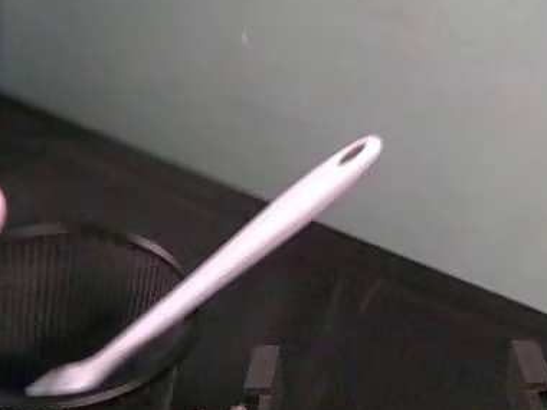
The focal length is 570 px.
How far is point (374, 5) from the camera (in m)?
0.70
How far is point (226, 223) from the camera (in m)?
0.42
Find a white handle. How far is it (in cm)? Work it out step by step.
Pixel: (297, 206)
Edge pixels: (93, 376), (379, 138)
Apparent size = sqrt((379 - 93)^2 + (376 - 138)^2) = 372 px
Actual size ≈ 13.4 cm
Depth = focal length * actual size / apparent size = 570 * 13.4 / 372 = 20.5 cm
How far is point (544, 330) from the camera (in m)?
0.41
